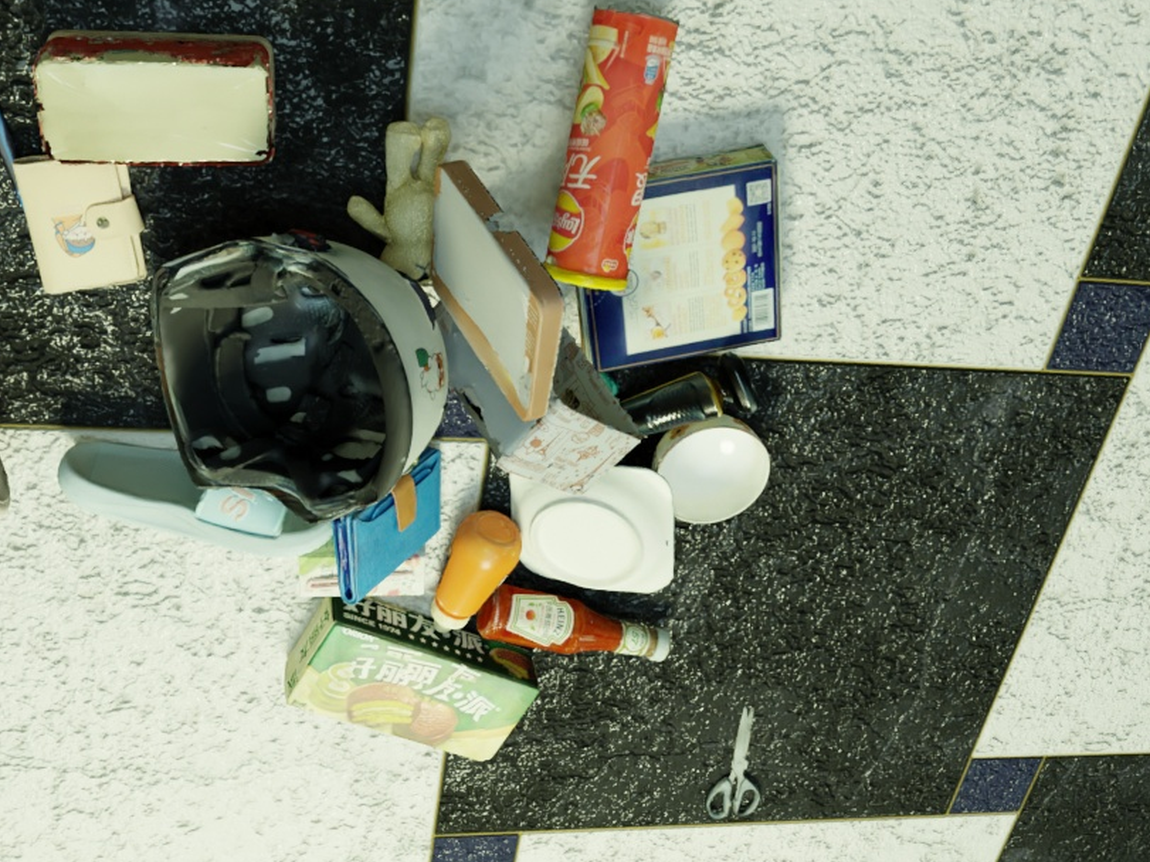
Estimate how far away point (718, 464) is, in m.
1.225
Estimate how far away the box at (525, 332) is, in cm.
104.4
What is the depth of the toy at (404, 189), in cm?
106.4
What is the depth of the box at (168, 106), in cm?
97.7
